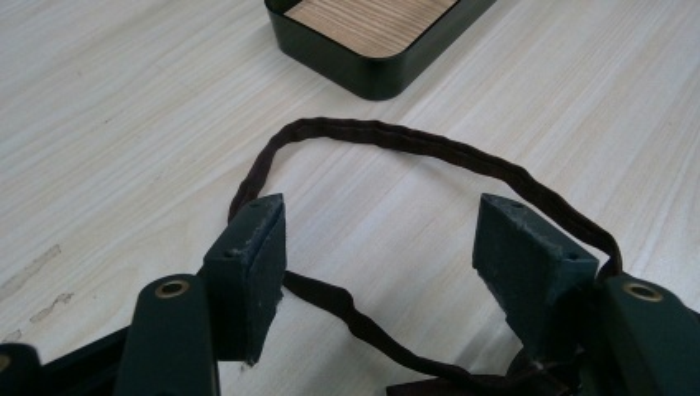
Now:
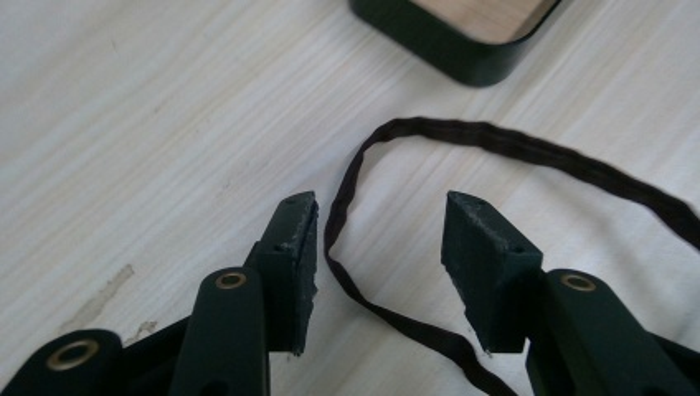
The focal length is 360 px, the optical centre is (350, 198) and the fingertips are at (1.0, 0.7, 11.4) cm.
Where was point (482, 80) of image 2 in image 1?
[381, 94]
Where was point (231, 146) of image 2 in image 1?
[167, 147]
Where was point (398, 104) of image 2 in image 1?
[310, 114]
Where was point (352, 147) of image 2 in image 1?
[268, 146]
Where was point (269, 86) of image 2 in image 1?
[206, 102]
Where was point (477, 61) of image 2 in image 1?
[374, 78]
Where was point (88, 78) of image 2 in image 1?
[52, 98]
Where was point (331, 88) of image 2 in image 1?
[256, 103]
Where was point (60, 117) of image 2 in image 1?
[20, 128]
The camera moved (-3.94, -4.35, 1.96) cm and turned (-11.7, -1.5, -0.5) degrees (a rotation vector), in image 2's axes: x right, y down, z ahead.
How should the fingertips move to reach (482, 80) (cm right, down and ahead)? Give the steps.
Same point in image 1: (381, 94)
Lens distortion: small
Without the rotation = (381, 94) rotated by (11.7, 1.5, 0.5) degrees = (395, 8)
Parallax in x = 395 - 482 = -87 px
Pixels from centre = 395 - 350 = 45 px
Depth = (focal length × move right - pixels from centre × move ahead) / parallax = (360 × (-3.94) - 45 × 1.96) / (-87) = (-1418.4 - 88.2) / (-87) = -1506.6 / (-87) = 17.3 cm
Right of the camera ≈ 6.5 cm
Down from the camera ≈ -5.8 cm
Offset = (right, down, depth) - fingertips = (6.5, -5.8, 17.3) - (1.0, 0.7, 11.4) = (5.5, -6.5, 5.9) cm
Would closing now pinch that exact spot? no
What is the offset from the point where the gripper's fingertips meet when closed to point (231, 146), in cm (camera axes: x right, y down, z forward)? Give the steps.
Same point in image 1: (167, 147)
Lens distortion: small
Without the rotation = (167, 147) rotated by (11.7, 1.5, 0.5) degrees = (170, 68)
Parallax in y = 68 - 146 = -78 px
Pixels from centre = 68 - 198 = -130 px
Depth = (focal length × move down - pixels from centre × move ahead) / parallax = (360 × (-4.35) - (-130) × 1.96) / (-78) = (-1566 - (-254.8)) / (-78) = -1311.2 / (-78) = 16.8 cm
Right of the camera = (x - centre x) × depth / focal length = (231 - 350) × 16.8 / 360 = -5.6 cm
Down from the camera = (y - centre y) × depth / focal length = (146 - 198) × 16.8 / 360 = -2.4 cm
Offset = (right, down, depth) - fingertips = (-5.6, -2.4, 16.8) - (1.0, 0.7, 11.4) = (-6.6, -3.1, 5.4) cm
Would closing now pinch that exact spot? no
